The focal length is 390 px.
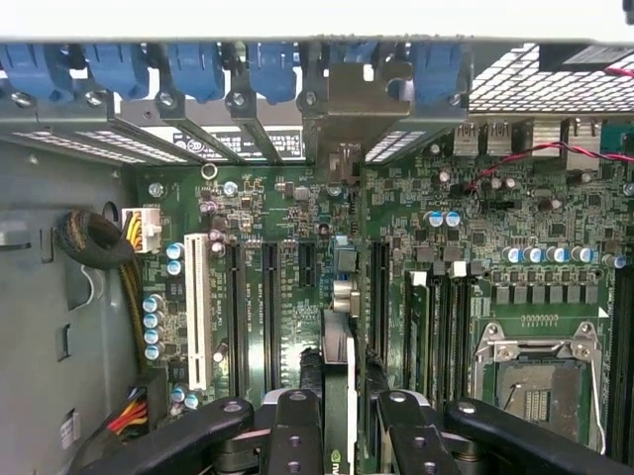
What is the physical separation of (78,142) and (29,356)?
0.271 ft

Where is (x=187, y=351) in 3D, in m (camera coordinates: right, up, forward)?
(-0.074, -0.064, 0.225)

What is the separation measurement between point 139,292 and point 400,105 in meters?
0.180

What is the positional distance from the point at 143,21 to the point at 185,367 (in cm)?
19.5

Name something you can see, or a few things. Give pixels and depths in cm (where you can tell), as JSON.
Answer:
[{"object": "gpu", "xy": [337, 357]}, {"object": "motherboard", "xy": [288, 298], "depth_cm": 22.4}]

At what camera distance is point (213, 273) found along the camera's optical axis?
0.222 meters

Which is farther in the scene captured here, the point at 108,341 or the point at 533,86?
the point at 108,341

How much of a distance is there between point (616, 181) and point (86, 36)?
263 mm

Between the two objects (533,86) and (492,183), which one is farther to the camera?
(492,183)

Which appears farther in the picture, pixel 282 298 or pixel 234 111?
pixel 282 298

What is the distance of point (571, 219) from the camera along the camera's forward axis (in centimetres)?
22.3

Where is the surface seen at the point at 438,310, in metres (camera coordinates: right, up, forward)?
(0.070, -0.039, 0.224)

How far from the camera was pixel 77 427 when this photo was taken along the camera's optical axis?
0.173 m

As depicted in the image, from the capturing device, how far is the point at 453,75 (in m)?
0.098

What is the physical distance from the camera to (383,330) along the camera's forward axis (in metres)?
0.223

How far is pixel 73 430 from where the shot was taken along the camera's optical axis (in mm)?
171

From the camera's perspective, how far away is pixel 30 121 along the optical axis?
110 millimetres

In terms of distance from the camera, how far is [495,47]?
10.8 centimetres
